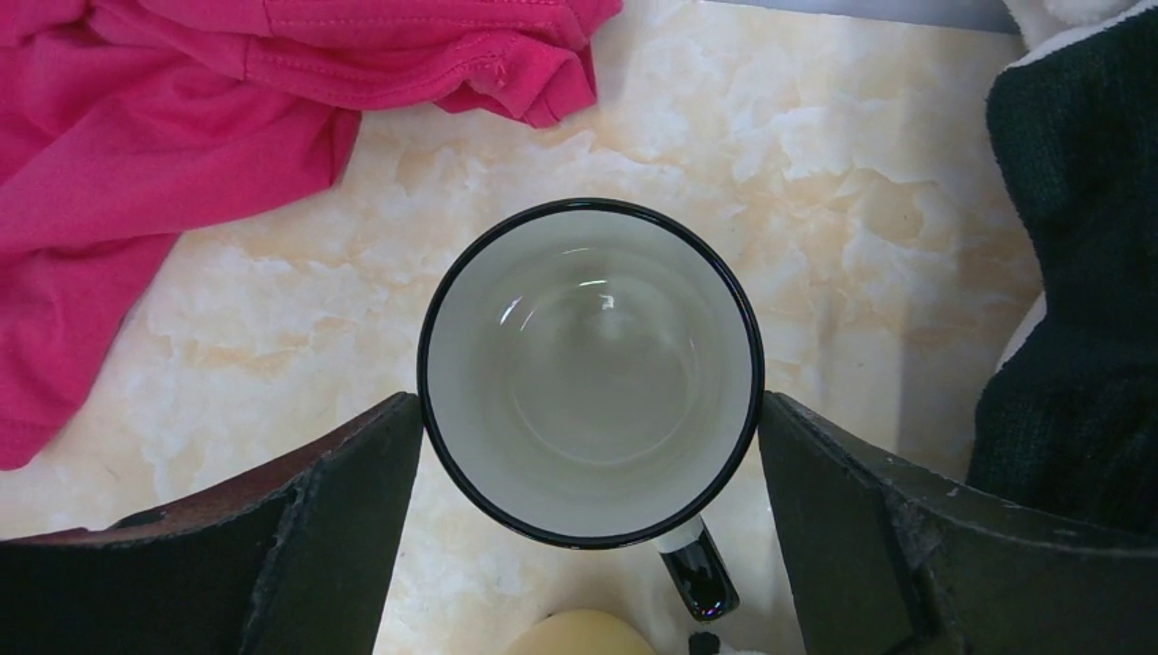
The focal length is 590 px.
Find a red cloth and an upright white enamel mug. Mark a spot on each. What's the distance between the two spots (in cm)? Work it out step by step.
Red cloth: pixel (164, 137), depth ≈ 24.7 cm
Upright white enamel mug: pixel (589, 369), depth ≈ 16.8 cm
Gap in the image plane ≈ 20.2 cm
Depth gap = 24.7 − 16.8 = 7.9 cm
Distance = √(gap in the image plane² + depth gap²) = √(20.2² + 7.9²) = 21.7 cm
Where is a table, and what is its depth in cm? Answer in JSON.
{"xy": [847, 220], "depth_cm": 24.1}
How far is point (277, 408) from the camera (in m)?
0.25
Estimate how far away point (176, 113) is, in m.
0.24
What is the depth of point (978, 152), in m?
0.24
